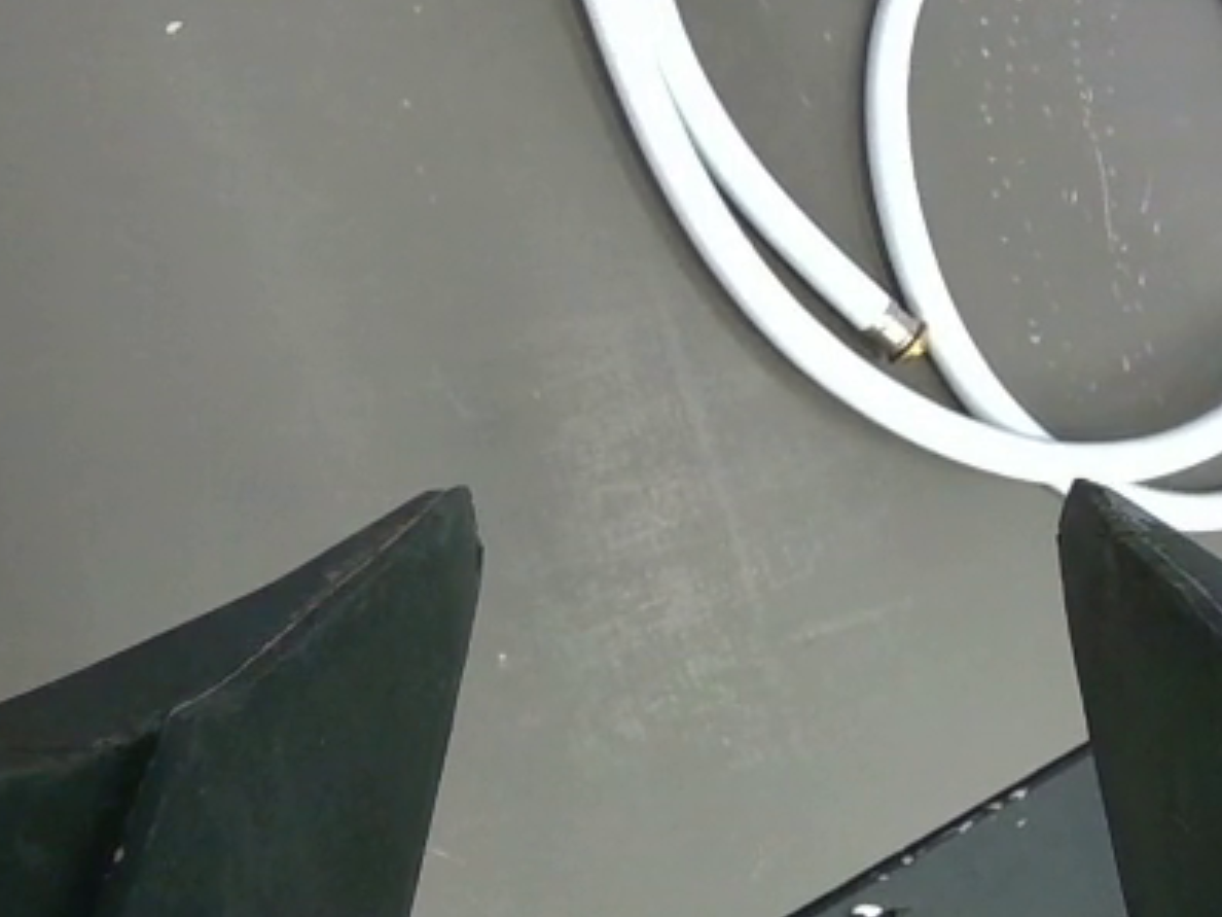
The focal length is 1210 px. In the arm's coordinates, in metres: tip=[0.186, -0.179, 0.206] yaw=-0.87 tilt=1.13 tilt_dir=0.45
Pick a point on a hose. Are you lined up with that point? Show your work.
Hose: at (717, 183)
Spot straight below the gripper: (438, 562)
Offset right in the image: about 0.078 m
Offset up in the image: about 0.115 m
Image right, in the arm's axes = (cos(yaw), sin(yaw)) = (cos(-0.87), sin(-0.87)) = (0.645, -0.764)
Image up, in the arm's axes = (-sin(yaw), cos(yaw)) = (0.764, 0.645)
Move = offset right * image right + offset up * image up = 0.078 * (0.645, -0.764) + 0.115 * (0.764, 0.645) = (0.138, 0.015) m
New position = tip + move = (0.186, -0.179) + (0.138, 0.015) = (0.324, -0.164) m
Distance to move = sqrt(0.138^2 + 0.015^2) = 0.139 m
Lined up (within 0.02 m)? 0.139 >= 0.02, so no
